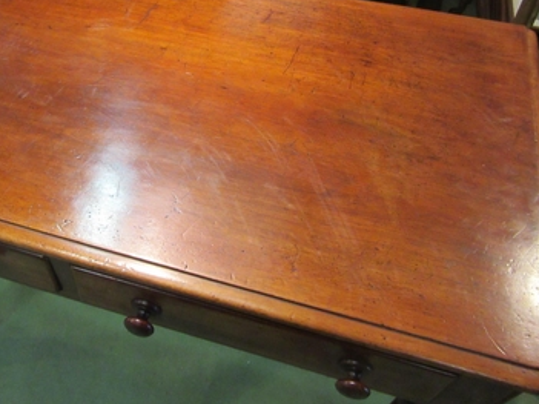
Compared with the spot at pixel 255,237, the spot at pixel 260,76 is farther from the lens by 13.8 cm.
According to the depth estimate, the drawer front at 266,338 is 76.0 cm from the camera.
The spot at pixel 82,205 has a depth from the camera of 76.8 cm.
